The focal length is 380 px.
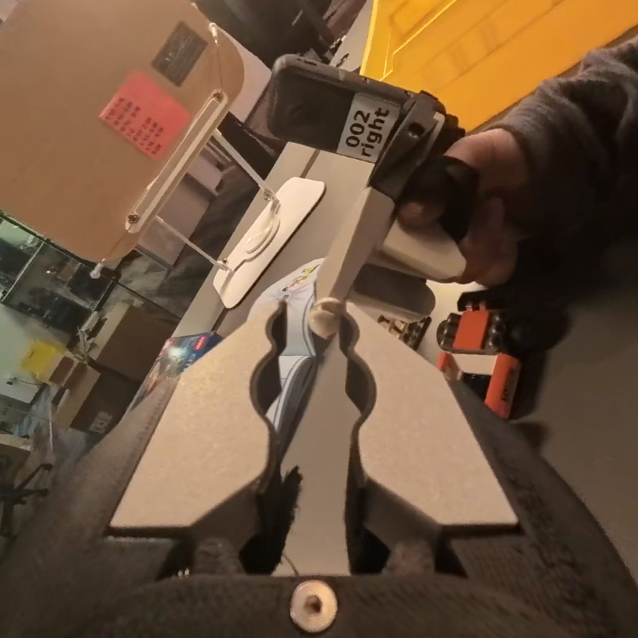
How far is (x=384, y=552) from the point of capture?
21.2 centimetres

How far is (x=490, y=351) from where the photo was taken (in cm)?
21.1

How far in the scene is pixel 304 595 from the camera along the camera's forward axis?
0.049 meters

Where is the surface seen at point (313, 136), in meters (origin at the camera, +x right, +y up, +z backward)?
(-0.004, 0.116, -0.258)

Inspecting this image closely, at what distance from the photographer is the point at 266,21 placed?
255.1cm

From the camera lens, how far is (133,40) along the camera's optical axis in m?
0.497

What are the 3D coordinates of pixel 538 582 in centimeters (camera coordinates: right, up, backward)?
(3.2, -3.9, -5.4)

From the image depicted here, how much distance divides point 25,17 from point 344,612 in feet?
2.154

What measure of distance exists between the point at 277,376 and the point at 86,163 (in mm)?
510

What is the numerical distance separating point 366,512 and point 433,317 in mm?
227

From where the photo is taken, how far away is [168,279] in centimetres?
397.0

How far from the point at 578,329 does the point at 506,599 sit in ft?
0.654

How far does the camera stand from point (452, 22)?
1.011 feet

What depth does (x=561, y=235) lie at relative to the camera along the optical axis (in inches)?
9.67

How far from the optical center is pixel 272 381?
101mm

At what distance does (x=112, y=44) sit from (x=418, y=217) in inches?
20.25

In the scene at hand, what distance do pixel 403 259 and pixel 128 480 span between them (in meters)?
0.138

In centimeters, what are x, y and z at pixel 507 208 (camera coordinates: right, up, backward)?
(10.2, 5.8, -21.3)

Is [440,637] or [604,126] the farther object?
[604,126]
